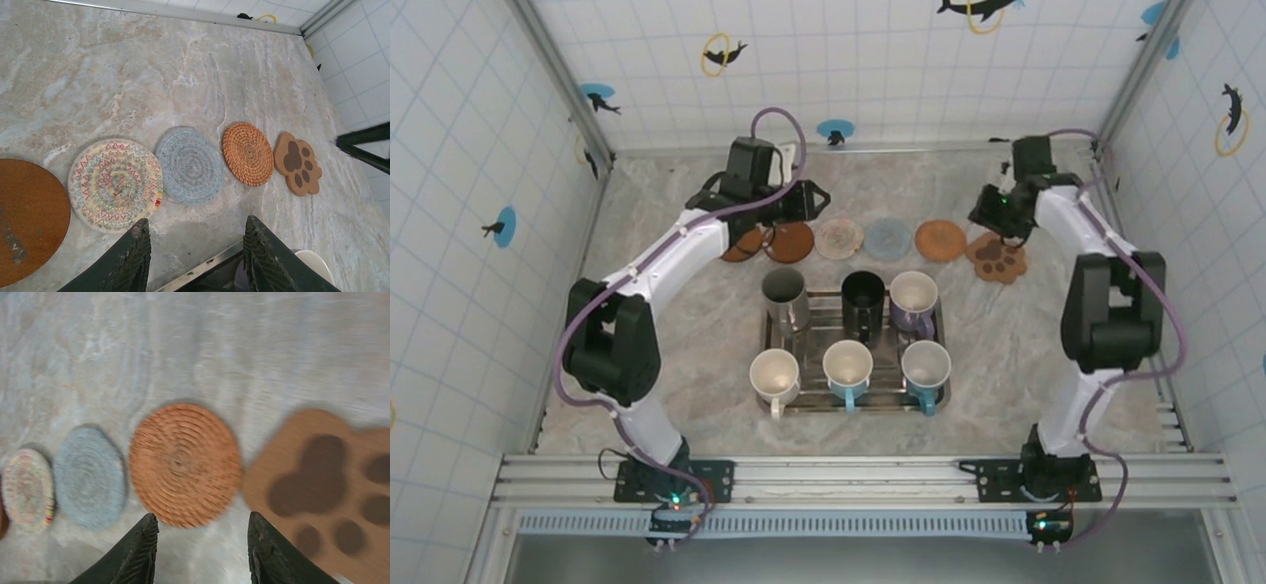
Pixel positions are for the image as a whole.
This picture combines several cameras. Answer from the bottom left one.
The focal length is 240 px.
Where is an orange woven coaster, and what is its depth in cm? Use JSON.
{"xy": [184, 464], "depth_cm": 20.4}
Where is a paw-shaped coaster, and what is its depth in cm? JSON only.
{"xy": [323, 487], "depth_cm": 16.1}
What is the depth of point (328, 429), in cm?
15.8
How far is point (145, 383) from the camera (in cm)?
22.3
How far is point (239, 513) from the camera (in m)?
0.192
